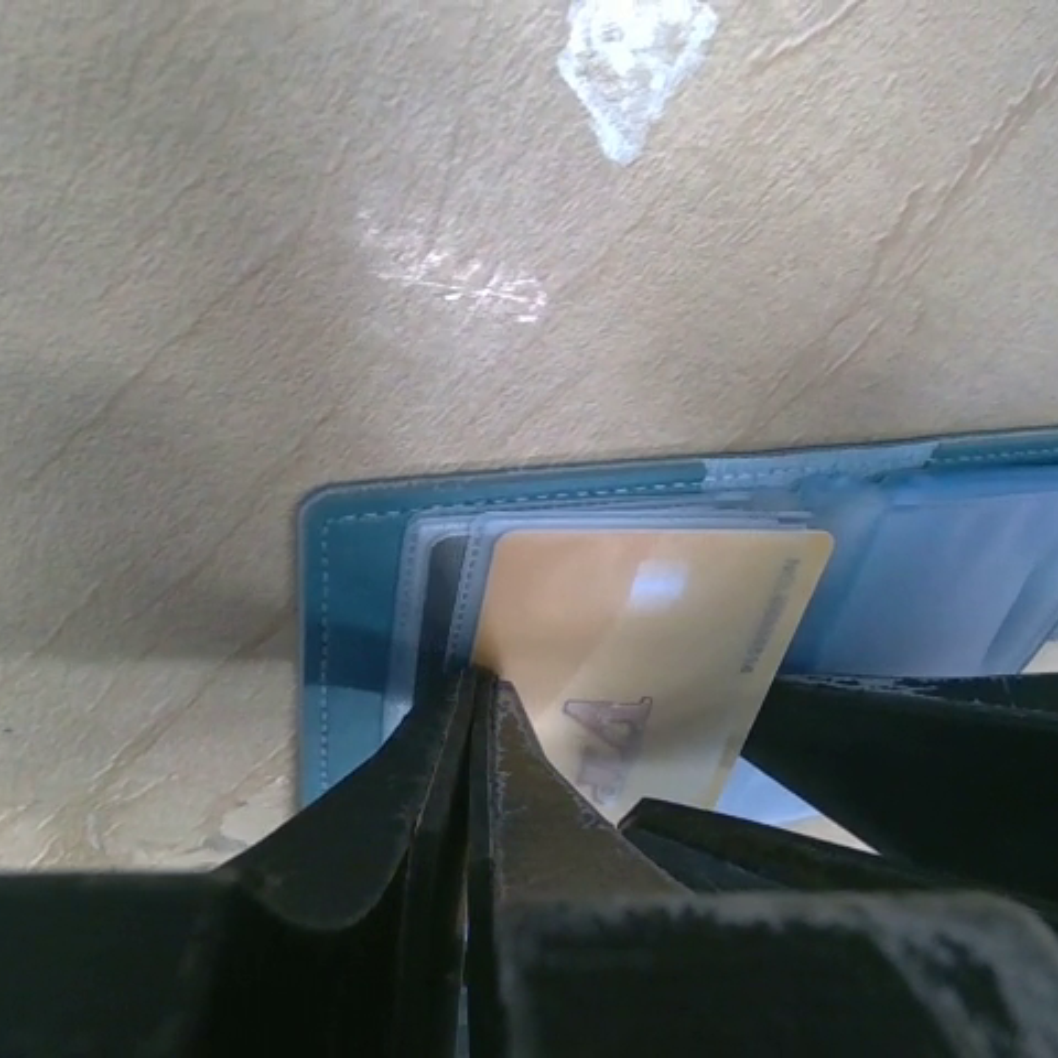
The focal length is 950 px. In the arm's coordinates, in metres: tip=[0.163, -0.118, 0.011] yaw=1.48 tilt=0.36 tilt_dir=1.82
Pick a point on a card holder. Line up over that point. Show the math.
Card holder: pixel (891, 494)
Where the gripper would land: (460, 655)
Gap right in the image: about 0.073 m
Gap up in the image: about 0.020 m
Image right, in the arm's axes = (cos(yaw), sin(yaw)) = (cos(1.48), sin(1.48)) = (0.091, 0.996)
Image up, in the arm's axes = (-sin(yaw), cos(yaw)) = (-0.996, 0.091)
Move = gap right * image right + gap up * image up = 0.073 * (0.091, 0.996) + 0.020 * (-0.996, 0.091) = (-0.013, 0.075) m
New position = tip + move = (0.163, -0.118) + (-0.013, 0.075) = (0.150, -0.043) m
Distance to move = sqrt((-0.013)^2 + 0.075^2) = 0.076 m
Already lined up (within 0.02 m)? 0.076 >= 0.02, so no
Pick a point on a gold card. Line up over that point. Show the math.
Gold card: pixel (638, 618)
Where the gripper would land: (460, 655)
Gap right in the image: about 0.026 m
Gap up in the image: about 0.008 m
Image right, in the arm's axes = (cos(yaw), sin(yaw)) = (cos(1.48), sin(1.48)) = (0.091, 0.996)
Image up, in the arm's axes = (-sin(yaw), cos(yaw)) = (-0.996, 0.091)
Move = gap right * image right + gap up * image up = 0.026 * (0.091, 0.996) + 0.008 * (-0.996, 0.091) = (-0.006, 0.027) m
New position = tip + move = (0.163, -0.118) + (-0.006, 0.027) = (0.157, -0.091) m
Distance to move = sqrt((-0.006)^2 + 0.027^2) = 0.028 m
Already lined up (within 0.02 m)? 0.028 >= 0.02, so no
